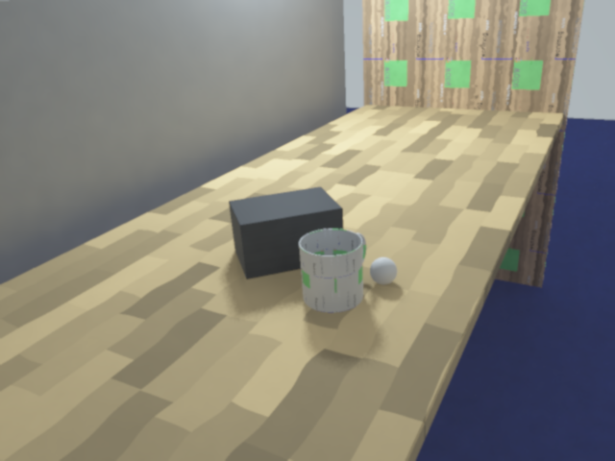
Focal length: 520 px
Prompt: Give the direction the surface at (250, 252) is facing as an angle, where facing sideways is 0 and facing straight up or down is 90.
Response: roughly 0°

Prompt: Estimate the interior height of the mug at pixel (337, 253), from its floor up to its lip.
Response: roughly 8.6 cm

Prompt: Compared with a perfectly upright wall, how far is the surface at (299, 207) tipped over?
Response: roughly 90°

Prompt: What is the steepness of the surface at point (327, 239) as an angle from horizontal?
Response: roughly 90°

